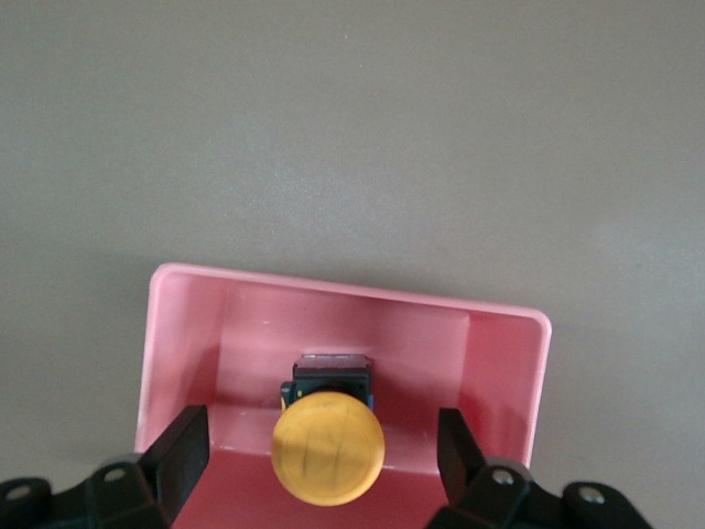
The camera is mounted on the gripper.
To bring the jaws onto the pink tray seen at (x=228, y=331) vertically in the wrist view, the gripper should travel 20 millimetres up.
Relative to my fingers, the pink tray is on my left.
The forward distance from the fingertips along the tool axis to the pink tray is 58 millimetres.
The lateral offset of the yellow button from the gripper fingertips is 2 millimetres to the right.
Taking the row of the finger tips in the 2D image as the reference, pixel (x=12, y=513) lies below it.
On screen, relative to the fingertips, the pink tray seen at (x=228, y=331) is higher.
